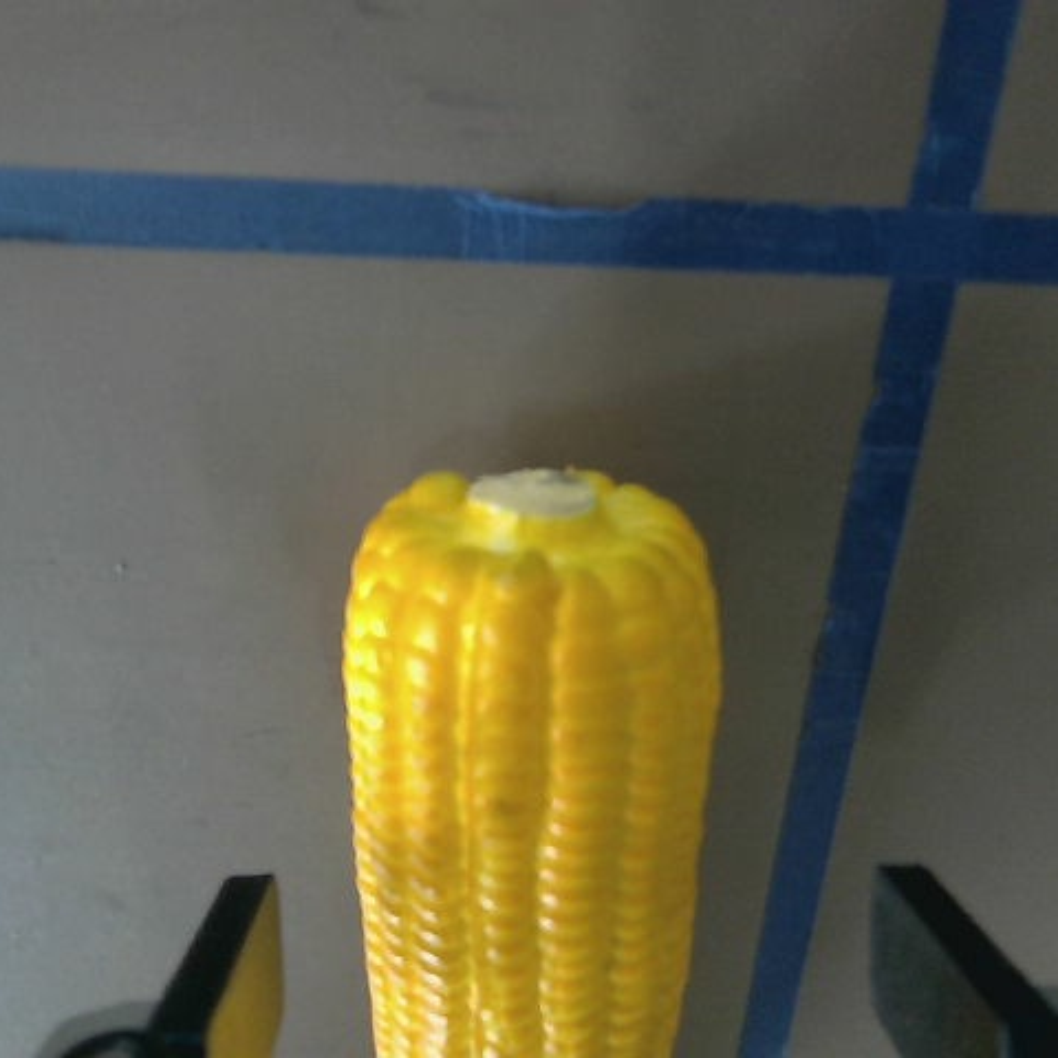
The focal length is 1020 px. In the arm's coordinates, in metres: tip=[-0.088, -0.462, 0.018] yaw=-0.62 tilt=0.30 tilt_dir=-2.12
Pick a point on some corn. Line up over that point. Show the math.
Corn: at (534, 607)
Going straight down, the gripper lands at: (567, 898)
Gap right in the image ≈ -0.008 m
Gap up in the image ≈ 0.063 m
Image right, in the arm's axes = (cos(yaw), sin(yaw)) = (cos(-0.62), sin(-0.62)) = (0.814, -0.581)
Image up, in the arm's axes = (-sin(yaw), cos(yaw)) = (0.581, 0.814)
Move = gap right × image right + gap up × image up = -0.008 × (0.814, -0.581) + 0.063 × (0.581, 0.814) = (0.030, 0.056) m
Goal = tip + move = (-0.088, -0.462) + (0.030, 0.056) = (-0.058, -0.406) m
Length of the move = √(0.030² + 0.056²) = 0.064 m
Already lined up (within 0.02 m)? 0.064 ≥ 0.02, so no
